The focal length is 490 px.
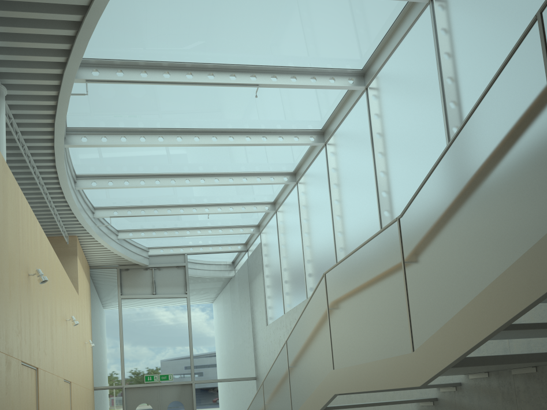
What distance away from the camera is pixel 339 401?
8.20 metres

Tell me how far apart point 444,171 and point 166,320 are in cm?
1231

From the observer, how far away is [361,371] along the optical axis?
4069 mm

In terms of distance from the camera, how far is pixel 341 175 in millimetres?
8857

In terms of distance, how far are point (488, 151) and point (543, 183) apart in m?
0.47

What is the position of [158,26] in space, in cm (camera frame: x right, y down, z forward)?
(-137, -202, 667)

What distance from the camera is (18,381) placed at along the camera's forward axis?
16.4ft

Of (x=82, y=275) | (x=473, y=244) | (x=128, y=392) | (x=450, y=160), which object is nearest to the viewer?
(x=473, y=244)

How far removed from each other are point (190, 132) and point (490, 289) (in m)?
7.03

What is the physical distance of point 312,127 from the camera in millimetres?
9501

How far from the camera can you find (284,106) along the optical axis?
28.6 ft

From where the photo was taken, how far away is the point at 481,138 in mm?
2946

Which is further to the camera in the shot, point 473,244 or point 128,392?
point 128,392

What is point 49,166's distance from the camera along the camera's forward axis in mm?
8467

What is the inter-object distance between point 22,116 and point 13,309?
2.98 metres

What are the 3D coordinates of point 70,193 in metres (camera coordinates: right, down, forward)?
(-3.66, -0.19, 9.29)

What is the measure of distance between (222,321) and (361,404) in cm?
986

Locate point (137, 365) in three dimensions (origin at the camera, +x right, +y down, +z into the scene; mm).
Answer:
(-3937, 4496, 13519)

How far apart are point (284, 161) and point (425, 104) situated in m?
4.46

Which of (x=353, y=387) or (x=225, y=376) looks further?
(x=225, y=376)

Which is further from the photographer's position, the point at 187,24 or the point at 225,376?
the point at 225,376

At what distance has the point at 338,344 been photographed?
4.63 metres

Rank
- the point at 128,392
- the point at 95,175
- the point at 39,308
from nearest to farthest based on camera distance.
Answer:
the point at 39,308 < the point at 95,175 < the point at 128,392
